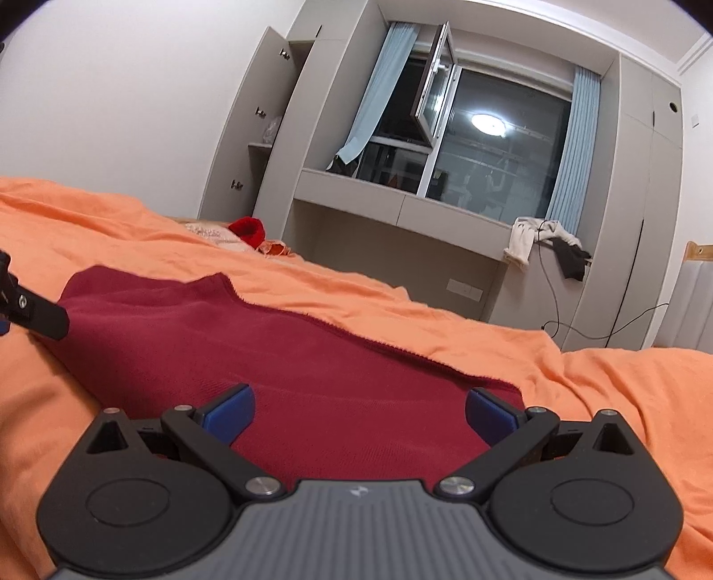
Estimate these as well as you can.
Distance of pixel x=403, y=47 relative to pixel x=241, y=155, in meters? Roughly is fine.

approx. 1.55 m

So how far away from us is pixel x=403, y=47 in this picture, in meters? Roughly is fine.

approx. 2.00 m

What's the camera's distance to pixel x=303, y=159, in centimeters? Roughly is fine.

approx. 193 cm

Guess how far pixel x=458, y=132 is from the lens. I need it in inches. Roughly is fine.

approx. 93 in

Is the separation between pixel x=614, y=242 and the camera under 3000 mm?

yep

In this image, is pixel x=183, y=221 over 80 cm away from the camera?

yep

